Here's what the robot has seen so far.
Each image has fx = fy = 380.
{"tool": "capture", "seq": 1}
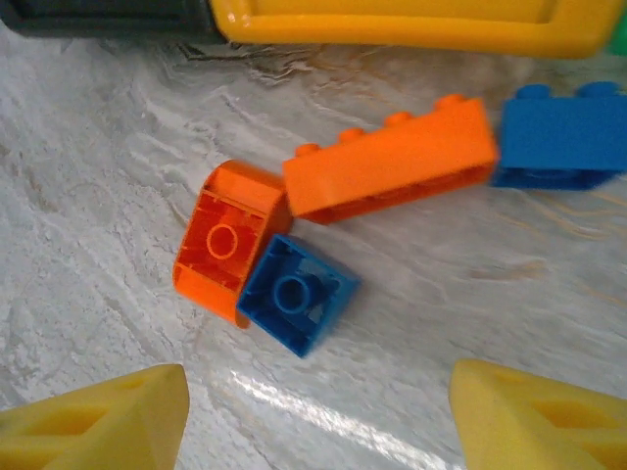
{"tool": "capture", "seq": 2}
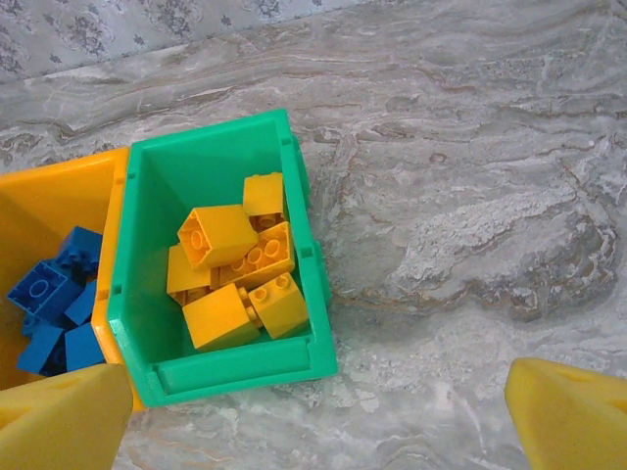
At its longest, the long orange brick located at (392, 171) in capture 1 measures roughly 64 millimeters.
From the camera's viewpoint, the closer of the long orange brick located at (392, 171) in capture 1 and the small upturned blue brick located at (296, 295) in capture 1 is the long orange brick.
